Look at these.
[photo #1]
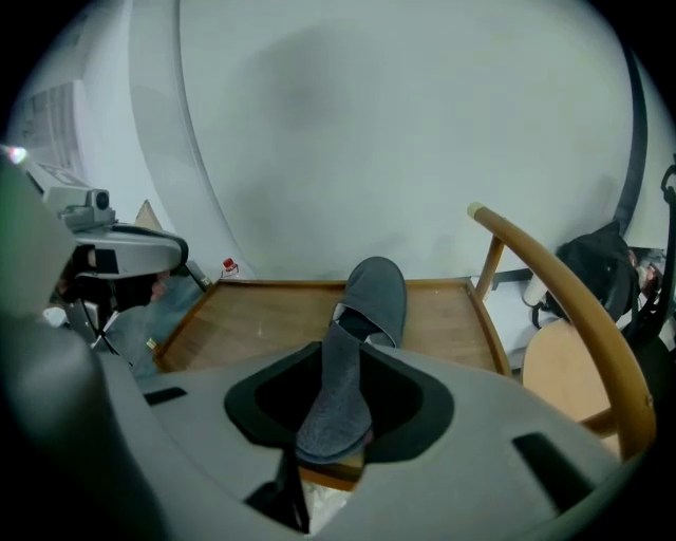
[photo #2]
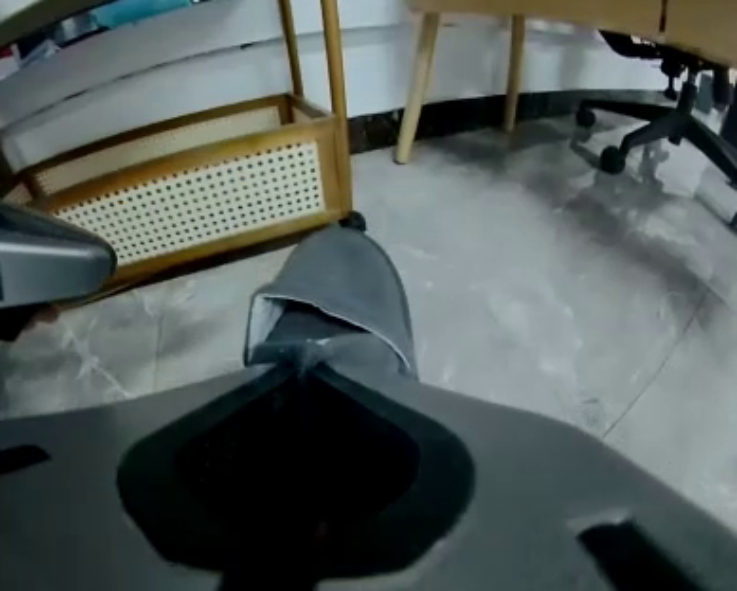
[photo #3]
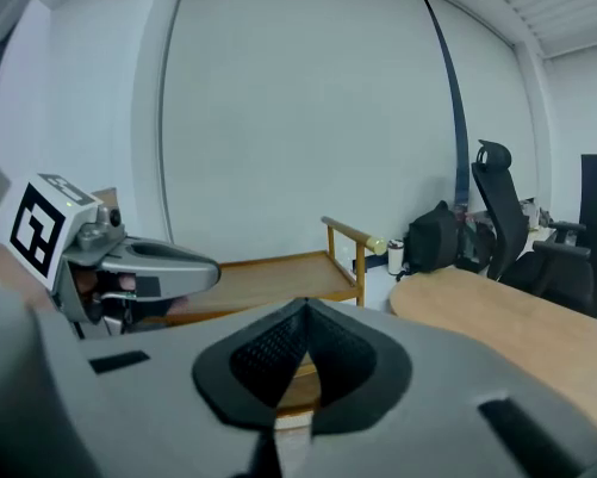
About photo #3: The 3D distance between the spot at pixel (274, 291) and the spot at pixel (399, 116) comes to 107.0 cm.
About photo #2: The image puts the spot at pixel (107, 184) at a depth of 22.6 cm.
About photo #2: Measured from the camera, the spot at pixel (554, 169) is 62.6 cm away.
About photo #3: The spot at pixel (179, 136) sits 62.7 cm from the camera.
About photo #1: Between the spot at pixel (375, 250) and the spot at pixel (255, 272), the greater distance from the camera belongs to the spot at pixel (255, 272).
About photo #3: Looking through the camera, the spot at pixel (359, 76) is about 66.7 cm away.
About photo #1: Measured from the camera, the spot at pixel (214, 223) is 45.1 cm away.
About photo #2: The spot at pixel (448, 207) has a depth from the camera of 51.6 cm.
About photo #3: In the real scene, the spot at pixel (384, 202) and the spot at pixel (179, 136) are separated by 106.8 cm, point to point.
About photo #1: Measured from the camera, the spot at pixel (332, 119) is 28.1 cm away.
